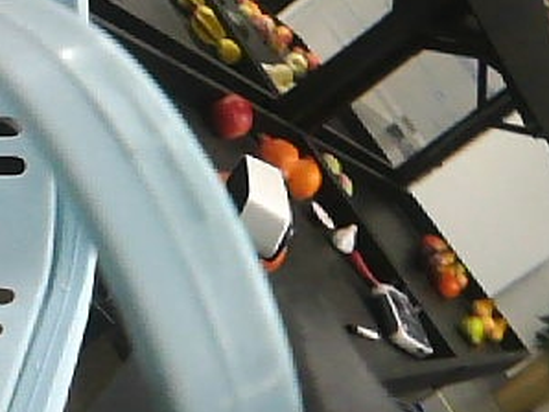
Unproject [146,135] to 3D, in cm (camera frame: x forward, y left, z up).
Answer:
(8.8, 1.2, 0.7)

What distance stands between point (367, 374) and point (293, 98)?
2293 mm

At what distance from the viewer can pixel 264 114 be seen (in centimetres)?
213.7

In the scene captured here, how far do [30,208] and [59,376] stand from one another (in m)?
0.07

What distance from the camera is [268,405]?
8.6cm

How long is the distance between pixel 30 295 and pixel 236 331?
0.26m

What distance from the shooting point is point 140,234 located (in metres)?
0.08

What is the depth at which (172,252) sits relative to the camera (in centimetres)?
8.4

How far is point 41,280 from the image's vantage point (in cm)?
33.1

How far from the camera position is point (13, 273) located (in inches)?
13.07

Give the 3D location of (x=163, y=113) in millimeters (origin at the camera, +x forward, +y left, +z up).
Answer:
(91, 11, 9)

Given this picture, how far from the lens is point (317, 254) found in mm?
1989

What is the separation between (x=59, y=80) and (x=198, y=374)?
0.106ft

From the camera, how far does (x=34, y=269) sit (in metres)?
0.33

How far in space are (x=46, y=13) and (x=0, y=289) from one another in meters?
0.25

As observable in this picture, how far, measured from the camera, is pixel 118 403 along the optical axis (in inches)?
3.48

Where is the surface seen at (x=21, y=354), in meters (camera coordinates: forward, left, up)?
(0.306, 0.084, -0.049)

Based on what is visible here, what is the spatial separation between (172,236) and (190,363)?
0.038ft
